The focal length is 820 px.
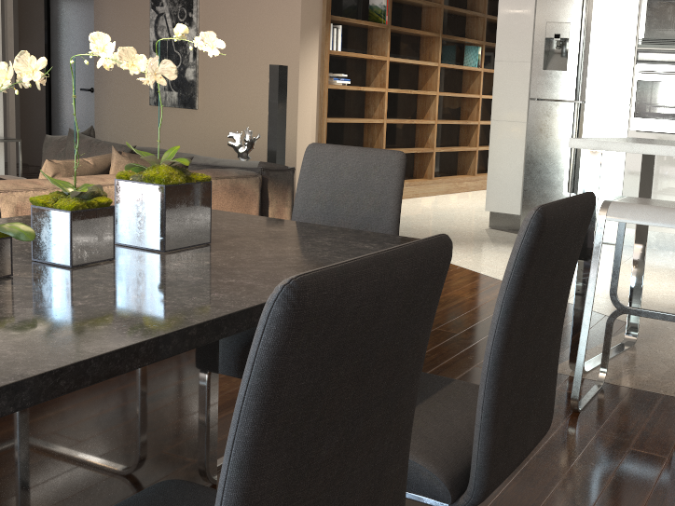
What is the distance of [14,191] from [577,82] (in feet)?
15.2

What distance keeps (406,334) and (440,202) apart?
7859 mm

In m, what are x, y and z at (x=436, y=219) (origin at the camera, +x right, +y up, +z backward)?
(0.92, 0.31, -7.58)

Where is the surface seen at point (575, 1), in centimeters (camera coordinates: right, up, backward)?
(195, 207, -647)

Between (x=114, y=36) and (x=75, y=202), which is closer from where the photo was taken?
(x=75, y=202)

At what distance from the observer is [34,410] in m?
1.70

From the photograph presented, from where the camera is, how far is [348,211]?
2.57 metres

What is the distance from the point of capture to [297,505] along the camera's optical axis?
0.90m

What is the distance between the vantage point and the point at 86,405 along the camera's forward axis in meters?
1.80

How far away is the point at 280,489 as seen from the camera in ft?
2.83

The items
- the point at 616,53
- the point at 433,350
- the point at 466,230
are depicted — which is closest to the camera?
the point at 433,350

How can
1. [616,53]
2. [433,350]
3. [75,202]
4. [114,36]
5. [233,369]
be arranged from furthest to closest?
[114,36] > [616,53] > [433,350] > [233,369] > [75,202]

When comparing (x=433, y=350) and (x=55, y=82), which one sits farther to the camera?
(x=55, y=82)

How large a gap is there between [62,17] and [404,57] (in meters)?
4.06

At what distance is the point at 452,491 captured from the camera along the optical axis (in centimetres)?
149

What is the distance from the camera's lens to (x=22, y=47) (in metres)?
10.5

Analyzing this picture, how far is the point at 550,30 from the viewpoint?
6.63 metres

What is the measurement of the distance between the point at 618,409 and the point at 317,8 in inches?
216

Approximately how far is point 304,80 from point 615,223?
3.09m

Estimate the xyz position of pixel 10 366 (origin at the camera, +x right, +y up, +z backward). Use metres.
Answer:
(-0.42, -0.15, -1.14)

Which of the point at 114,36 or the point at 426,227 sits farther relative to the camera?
the point at 114,36

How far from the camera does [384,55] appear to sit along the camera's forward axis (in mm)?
8377

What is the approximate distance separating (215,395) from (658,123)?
17.0ft
